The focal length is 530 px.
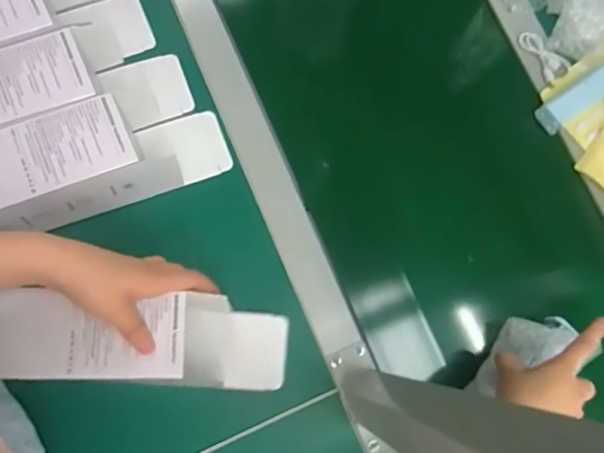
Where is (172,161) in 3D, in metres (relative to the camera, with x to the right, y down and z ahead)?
(-0.120, -0.060, 0.495)

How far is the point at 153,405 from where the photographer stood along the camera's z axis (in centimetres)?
50.4

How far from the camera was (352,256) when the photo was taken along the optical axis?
1064 mm

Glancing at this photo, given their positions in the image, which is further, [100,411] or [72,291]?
[100,411]

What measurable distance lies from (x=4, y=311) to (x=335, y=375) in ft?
0.965

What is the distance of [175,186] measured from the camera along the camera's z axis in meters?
0.538

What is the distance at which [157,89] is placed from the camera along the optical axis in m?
0.558

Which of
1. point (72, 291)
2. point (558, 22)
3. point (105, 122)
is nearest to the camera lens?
point (72, 291)

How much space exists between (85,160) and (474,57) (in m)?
0.575

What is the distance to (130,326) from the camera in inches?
16.80

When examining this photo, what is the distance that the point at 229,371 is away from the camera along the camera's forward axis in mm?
507

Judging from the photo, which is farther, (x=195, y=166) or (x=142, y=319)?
(x=195, y=166)

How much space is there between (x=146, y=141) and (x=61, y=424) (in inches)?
10.97

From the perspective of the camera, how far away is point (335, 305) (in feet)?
1.827

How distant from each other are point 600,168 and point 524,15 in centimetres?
19.8

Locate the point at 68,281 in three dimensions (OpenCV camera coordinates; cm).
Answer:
(-17.2, 4.0, 39.8)

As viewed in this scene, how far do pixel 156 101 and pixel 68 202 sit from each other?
141 millimetres

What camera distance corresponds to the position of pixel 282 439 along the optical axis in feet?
1.656

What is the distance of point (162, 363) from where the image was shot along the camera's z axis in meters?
0.440

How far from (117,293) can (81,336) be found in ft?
0.187

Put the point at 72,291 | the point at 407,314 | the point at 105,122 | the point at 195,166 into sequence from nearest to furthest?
the point at 72,291
the point at 105,122
the point at 195,166
the point at 407,314

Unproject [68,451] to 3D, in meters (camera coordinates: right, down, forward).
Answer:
(-0.208, 0.200, 0.483)

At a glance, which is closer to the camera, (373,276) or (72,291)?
(72,291)
